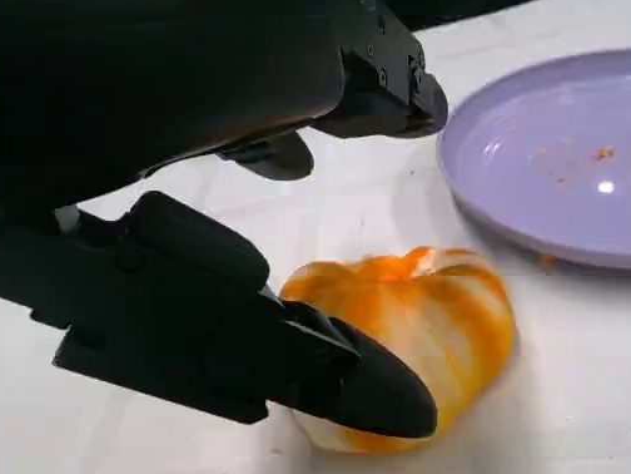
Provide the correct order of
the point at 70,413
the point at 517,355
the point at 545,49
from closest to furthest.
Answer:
the point at 517,355
the point at 70,413
the point at 545,49

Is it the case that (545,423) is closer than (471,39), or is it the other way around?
(545,423)

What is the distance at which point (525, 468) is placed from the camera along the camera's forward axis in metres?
0.169

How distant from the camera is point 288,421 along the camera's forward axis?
0.214 metres

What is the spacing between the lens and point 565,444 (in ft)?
0.561

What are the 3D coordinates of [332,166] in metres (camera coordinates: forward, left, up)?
(0.364, -0.013, 0.052)

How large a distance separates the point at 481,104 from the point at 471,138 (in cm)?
2.8

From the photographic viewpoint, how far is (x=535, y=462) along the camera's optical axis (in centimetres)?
17.0

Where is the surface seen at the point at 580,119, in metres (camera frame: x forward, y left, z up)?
(0.305, -0.171, 0.076)

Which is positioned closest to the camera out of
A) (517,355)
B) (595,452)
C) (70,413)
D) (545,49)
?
(595,452)

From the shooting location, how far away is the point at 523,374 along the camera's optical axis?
0.197 metres

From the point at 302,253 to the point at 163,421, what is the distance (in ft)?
0.384

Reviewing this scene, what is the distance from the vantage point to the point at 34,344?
30.6 cm

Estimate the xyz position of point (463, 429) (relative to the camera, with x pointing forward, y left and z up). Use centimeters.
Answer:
(18.7, -5.8, -7.5)

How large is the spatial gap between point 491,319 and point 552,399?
0.044m

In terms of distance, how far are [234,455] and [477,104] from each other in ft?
0.829

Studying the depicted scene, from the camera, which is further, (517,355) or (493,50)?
(493,50)

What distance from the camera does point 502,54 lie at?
435 mm

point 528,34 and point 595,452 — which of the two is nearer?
point 595,452

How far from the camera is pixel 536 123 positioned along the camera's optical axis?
314 millimetres

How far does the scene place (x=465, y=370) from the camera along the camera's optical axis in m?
0.168

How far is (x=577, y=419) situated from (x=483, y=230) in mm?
117

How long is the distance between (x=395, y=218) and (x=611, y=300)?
5.02 inches
